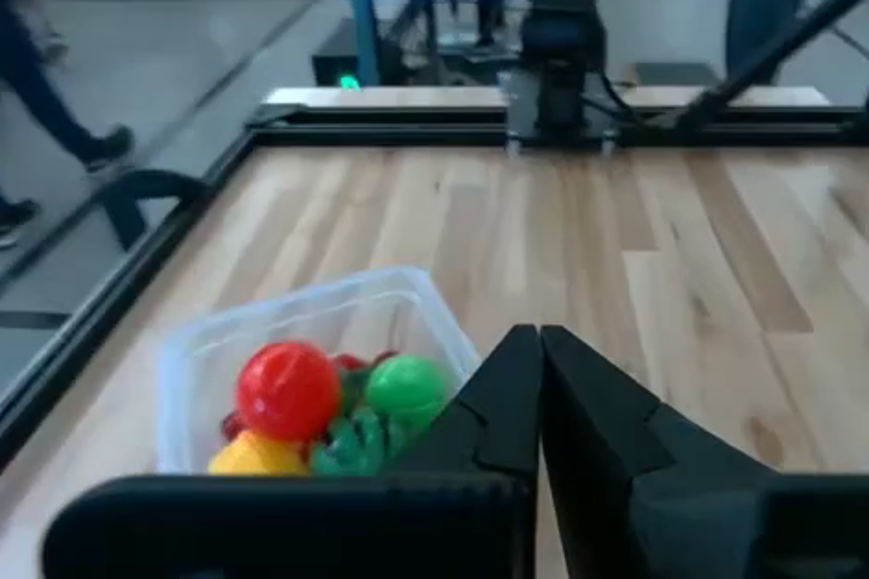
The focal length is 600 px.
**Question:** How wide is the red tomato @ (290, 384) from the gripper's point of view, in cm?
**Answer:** 5.2

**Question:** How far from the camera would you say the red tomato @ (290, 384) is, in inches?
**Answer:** 12.2

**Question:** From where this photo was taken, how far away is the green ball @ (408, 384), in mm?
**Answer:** 343

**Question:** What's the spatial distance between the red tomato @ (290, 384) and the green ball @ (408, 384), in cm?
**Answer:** 6.6

